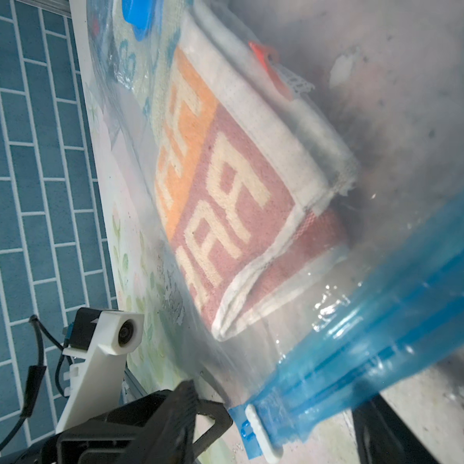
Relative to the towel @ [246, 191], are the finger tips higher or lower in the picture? Lower
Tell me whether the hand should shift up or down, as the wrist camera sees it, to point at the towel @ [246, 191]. Up
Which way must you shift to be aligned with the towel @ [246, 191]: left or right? Left
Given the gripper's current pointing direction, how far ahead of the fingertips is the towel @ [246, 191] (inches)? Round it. 2 inches
